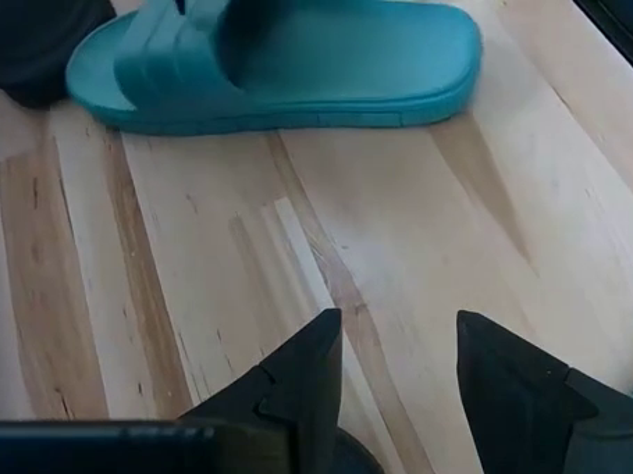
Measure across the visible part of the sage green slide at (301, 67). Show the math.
Actual size ~ 26.5 cm
Endpoints: (68, 67), (479, 67)
Apparent size = 479 - 68 = 411 px
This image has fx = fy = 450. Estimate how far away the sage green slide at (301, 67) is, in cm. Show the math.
Depth = focal length * actual size / apparent size = 450 * 26.5 / 411 = 29.0 cm
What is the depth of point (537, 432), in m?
0.068
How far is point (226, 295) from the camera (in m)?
0.256
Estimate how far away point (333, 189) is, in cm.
27.1
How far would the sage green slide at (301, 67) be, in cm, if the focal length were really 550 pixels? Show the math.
Depth = focal length * actual size / apparent size = 550 * 26.5 / 411 = 35.5 cm
